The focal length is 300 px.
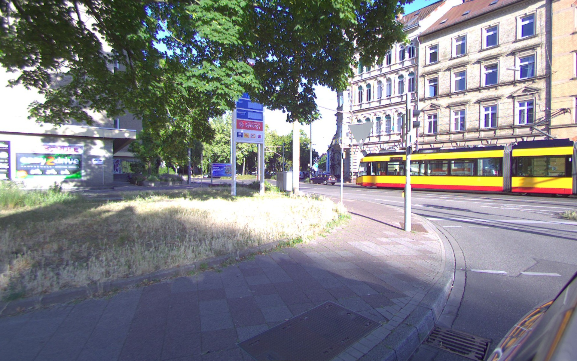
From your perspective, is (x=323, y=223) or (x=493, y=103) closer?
(x=323, y=223)

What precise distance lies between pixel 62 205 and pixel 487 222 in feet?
42.4

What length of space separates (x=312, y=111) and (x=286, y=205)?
3.75 meters

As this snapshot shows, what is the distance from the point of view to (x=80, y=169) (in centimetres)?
2054

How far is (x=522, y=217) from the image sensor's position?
31.8ft

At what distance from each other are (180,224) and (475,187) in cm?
2195

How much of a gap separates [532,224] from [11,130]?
85.9 ft

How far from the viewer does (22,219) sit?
6.57m

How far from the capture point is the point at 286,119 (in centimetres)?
823

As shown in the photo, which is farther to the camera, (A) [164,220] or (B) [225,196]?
(B) [225,196]

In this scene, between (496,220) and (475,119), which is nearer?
(496,220)

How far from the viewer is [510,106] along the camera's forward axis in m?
26.4

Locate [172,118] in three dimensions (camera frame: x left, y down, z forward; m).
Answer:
(3.68, -1.83, 9.82)

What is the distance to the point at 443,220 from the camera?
9638mm

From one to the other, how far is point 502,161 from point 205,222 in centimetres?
2147

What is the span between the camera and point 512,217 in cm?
973

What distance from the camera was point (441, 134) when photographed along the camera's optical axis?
3087 centimetres

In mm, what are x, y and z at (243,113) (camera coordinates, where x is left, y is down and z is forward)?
(2070, -3029, 14890)

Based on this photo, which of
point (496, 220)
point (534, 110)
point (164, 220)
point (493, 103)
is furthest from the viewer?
point (493, 103)

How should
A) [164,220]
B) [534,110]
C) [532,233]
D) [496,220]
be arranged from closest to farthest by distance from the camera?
[164,220]
[532,233]
[496,220]
[534,110]

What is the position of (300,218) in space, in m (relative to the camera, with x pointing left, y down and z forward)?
(-0.39, 1.02, 7.59)

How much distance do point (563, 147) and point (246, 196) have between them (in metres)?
19.1

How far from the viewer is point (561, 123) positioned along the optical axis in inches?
930
